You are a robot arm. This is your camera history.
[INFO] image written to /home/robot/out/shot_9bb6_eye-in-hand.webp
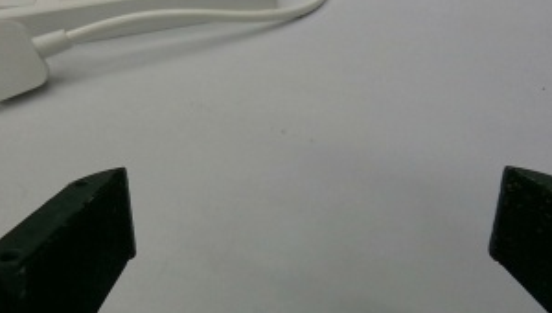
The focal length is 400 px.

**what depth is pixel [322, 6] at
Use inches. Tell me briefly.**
10.8 in or so.

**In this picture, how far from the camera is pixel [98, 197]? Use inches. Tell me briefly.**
3.1 in.

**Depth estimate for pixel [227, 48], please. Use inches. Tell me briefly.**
Its depth is about 9.6 in.

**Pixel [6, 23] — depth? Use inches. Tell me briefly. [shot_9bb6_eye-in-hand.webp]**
7.9 in or so.

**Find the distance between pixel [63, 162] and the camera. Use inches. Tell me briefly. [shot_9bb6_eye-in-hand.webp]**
About 7.3 in from the camera.

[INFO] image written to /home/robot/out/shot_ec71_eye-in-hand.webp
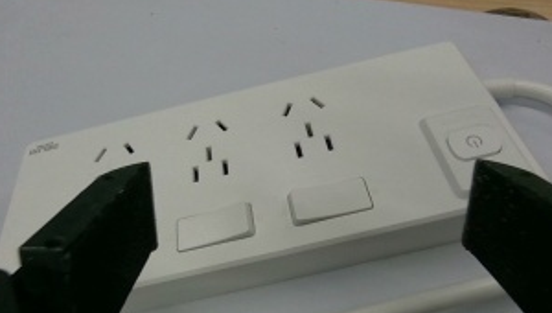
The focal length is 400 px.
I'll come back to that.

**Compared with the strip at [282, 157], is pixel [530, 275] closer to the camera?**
Yes.

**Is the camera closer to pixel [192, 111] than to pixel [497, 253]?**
No.

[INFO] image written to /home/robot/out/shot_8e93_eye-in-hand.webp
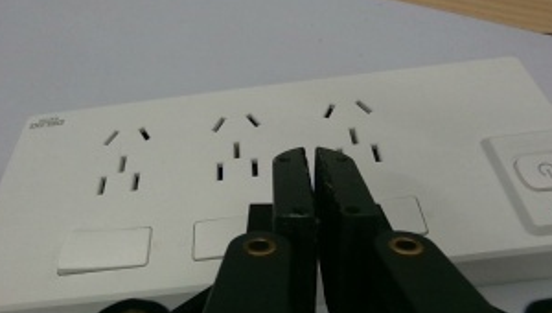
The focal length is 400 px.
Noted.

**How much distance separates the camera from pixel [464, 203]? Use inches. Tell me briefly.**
Roughly 5.0 in.

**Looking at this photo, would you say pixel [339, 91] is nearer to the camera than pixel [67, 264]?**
No.

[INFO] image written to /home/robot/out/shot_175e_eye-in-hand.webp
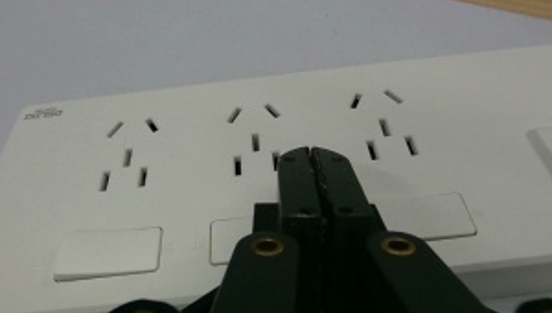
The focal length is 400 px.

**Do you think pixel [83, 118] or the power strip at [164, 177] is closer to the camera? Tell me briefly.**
Pretty sure it's the power strip at [164, 177].

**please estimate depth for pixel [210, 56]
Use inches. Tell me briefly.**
Roughly 8.2 in from the viewpoint.

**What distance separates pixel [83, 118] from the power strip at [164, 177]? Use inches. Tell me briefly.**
I get 1.8 in.

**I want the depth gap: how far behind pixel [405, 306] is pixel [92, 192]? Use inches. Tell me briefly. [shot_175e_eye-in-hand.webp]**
Approximately 2.8 in.

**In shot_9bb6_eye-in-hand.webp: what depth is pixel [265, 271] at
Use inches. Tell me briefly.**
5.6 in or so.

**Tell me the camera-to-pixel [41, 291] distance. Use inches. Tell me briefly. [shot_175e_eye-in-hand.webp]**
Its depth is about 4.2 in.

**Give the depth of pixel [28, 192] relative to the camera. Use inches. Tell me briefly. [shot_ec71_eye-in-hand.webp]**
7.0 in.

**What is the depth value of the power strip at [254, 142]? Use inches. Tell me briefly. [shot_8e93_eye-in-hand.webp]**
Close to 6.0 in.

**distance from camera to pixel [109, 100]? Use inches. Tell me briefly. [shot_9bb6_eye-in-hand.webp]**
Close to 8.4 in.

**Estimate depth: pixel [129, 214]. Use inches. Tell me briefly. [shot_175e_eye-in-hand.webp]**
Pixel [129, 214] sits about 4.8 in away.

